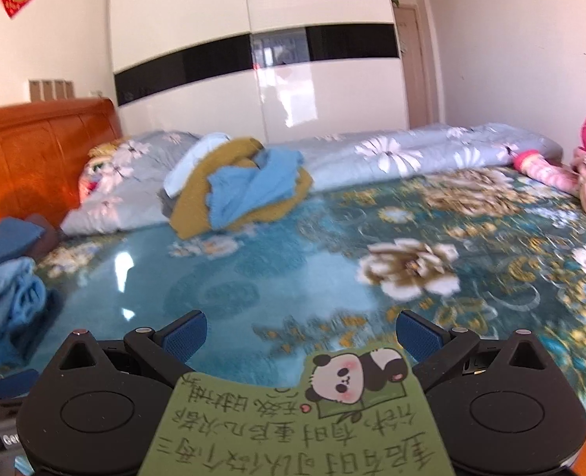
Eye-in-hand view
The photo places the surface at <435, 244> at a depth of 420 mm.
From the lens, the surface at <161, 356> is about 71 mm away.
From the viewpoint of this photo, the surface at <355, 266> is 404 mm away.
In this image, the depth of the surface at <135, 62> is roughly 1485 mm.
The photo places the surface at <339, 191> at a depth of 700 mm.
